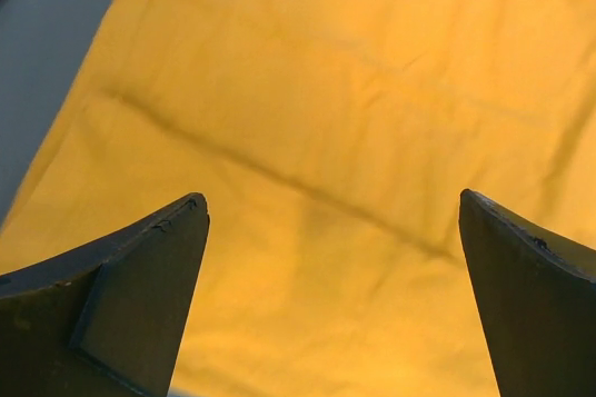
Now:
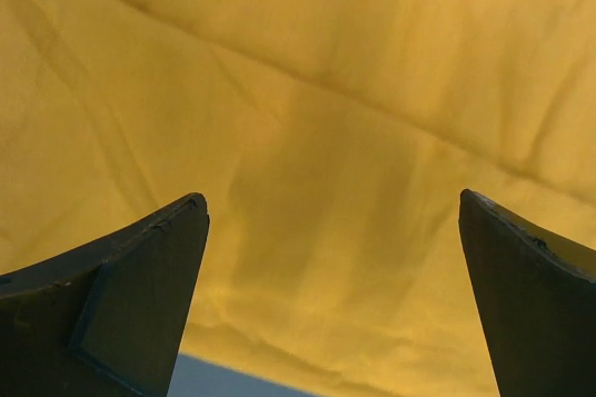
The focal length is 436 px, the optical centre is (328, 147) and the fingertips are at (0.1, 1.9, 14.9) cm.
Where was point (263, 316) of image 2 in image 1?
[241, 360]
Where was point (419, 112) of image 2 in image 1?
[362, 205]
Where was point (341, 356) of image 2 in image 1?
[301, 395]
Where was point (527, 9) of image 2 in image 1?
[440, 134]
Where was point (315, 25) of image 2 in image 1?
[288, 139]
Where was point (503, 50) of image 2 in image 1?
[424, 161]
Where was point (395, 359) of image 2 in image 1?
out of view
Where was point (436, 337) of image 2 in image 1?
[374, 381]
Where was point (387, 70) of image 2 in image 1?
[339, 174]
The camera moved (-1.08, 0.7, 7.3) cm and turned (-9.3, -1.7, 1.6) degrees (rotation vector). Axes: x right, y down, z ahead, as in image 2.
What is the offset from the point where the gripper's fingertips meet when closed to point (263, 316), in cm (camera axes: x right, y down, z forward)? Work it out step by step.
In image 1: (241, 360)
Lens distortion: small, but the point shifts too little to triangulate reliably
Depth by eye ≈ 18.7 cm
Right of the camera = (x - centre x) * depth / focal length = (263 - 328) * 18.7 / 436 = -2.8 cm
Down from the camera = (y - centre y) * depth / focal length = (316 - 147) * 18.7 / 436 = 7.2 cm
Offset = (right, down, depth) - fingertips = (-2.8, 7.2, 18.7) - (0.1, 1.9, 14.9) = (-2.9, 5.3, 3.8) cm
Is that point where the fingertips would close? no
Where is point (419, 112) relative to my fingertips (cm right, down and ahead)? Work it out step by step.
In image 1: (362, 205)
Lens distortion: small
With the camera's turn undone = (362, 205) rotated by (9.3, 1.7, -1.6) degrees = (375, 133)
Parallax in x = 375 - 419 = -44 px
Pixels from centre = 375 - 328 = 47 px
Depth = (focal length * move right - pixels from centre * move ahead) / parallax = (436 * (-1.08) - 47 * 7.3) / (-44) = (-470.88 - 343.1) / (-44) = -813.98 / (-44) = 18.5 cm
Right of the camera = (x - centre x) * depth / focal length = (419 - 328) * 18.5 / 436 = 3.9 cm
Down from the camera = (y - centre y) * depth / focal length = (112 - 147) * 18.5 / 436 = -1.5 cm
Offset = (right, down, depth) - fingertips = (3.9, -1.5, 18.5) - (0.1, 1.9, 14.9) = (3.8, -3.4, 3.6) cm
Is that point where the fingertips would close? no
